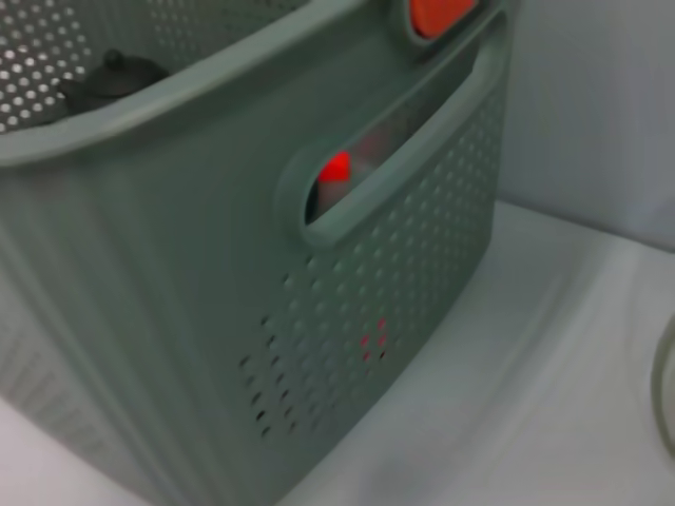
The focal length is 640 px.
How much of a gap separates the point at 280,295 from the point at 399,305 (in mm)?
83

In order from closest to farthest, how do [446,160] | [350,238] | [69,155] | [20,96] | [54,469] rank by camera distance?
[69,155] → [350,238] → [446,160] → [54,469] → [20,96]

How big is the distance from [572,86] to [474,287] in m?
0.109

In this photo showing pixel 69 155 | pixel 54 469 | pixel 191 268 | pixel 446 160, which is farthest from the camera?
pixel 54 469

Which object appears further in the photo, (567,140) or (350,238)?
(567,140)

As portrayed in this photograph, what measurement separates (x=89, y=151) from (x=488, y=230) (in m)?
0.242

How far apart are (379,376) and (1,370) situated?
15.2 centimetres

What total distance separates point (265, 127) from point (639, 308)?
23.0 centimetres

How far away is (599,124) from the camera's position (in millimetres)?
313

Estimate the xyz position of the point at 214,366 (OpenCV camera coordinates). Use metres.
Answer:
(-0.037, 0.032, 0.185)

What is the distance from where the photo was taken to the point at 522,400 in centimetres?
28.3

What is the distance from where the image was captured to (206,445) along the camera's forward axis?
8.05 inches

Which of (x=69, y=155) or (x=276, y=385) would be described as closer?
(x=69, y=155)

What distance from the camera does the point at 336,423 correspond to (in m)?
0.266

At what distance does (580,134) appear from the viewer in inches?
12.69

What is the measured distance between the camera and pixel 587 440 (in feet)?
0.869

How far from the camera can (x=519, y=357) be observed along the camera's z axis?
11.76 inches

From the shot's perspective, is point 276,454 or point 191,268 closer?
point 191,268

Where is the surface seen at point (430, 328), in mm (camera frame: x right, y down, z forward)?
(42, 35, 309)

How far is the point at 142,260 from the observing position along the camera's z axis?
0.150 meters

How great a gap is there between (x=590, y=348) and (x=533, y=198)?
0.104 metres

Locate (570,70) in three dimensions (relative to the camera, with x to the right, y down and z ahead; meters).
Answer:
(0.107, -0.088, 0.304)

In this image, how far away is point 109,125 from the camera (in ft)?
0.426
